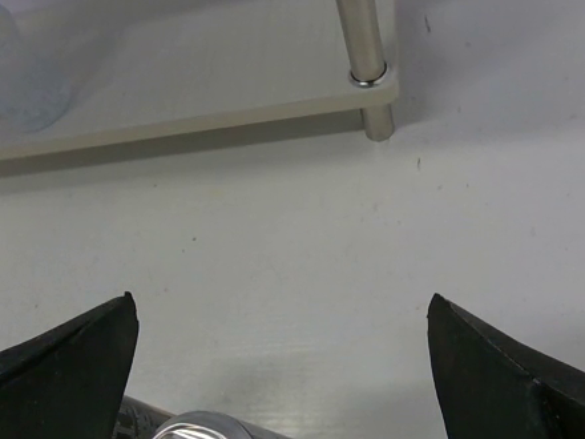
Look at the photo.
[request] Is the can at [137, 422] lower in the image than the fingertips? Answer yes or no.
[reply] Yes
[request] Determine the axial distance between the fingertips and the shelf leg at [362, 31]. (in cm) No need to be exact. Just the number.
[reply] 25
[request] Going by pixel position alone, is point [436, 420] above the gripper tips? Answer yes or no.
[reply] No
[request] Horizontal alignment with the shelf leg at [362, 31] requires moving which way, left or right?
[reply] right
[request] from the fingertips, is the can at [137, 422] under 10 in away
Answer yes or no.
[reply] Yes
